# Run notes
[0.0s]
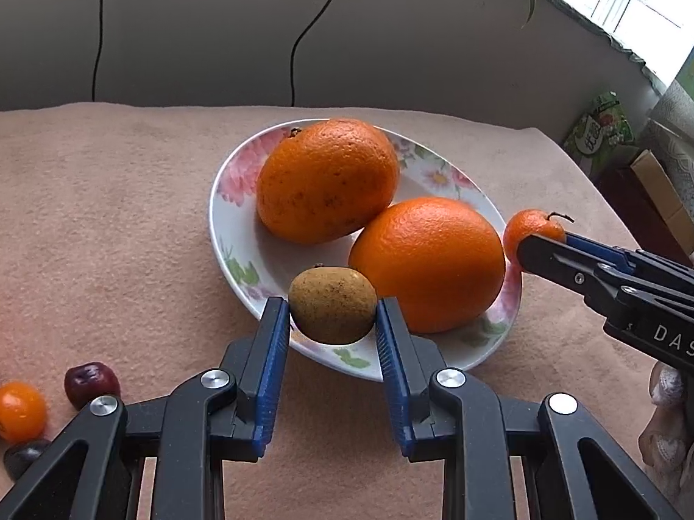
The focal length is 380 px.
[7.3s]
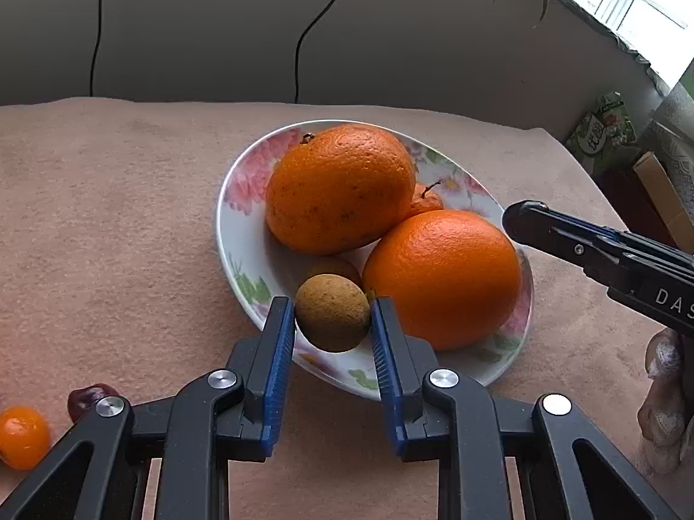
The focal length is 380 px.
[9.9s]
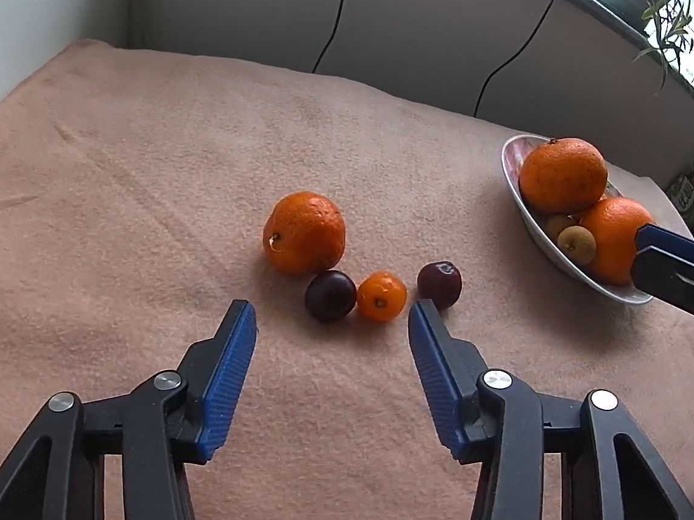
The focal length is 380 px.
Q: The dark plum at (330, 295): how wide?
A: 24mm
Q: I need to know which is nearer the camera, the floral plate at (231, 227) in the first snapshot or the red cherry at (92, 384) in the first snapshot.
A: the red cherry
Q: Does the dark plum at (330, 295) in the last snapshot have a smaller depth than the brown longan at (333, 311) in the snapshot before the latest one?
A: no
